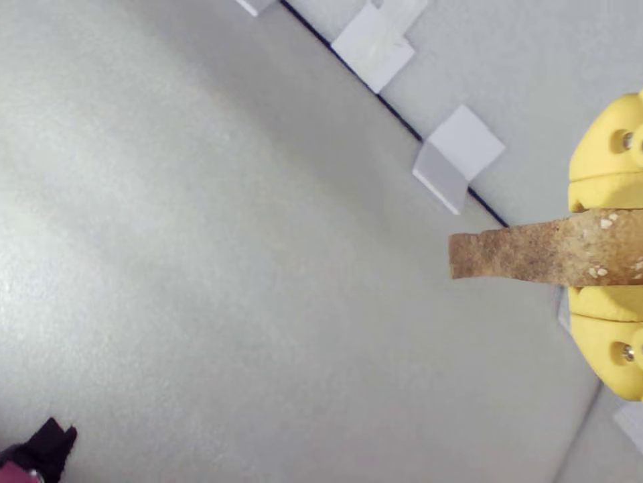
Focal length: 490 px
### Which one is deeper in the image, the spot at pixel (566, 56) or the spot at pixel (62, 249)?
spot at pixel (566, 56)

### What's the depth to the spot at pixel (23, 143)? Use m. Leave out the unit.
0.417

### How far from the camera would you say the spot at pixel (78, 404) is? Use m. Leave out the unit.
0.438

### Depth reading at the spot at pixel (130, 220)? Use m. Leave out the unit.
0.449

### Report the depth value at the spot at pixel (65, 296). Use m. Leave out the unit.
0.435

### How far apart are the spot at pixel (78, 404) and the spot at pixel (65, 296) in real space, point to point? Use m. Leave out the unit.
0.097

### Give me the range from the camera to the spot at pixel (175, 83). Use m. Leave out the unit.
0.470

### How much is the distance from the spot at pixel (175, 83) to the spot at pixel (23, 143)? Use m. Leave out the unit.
0.142

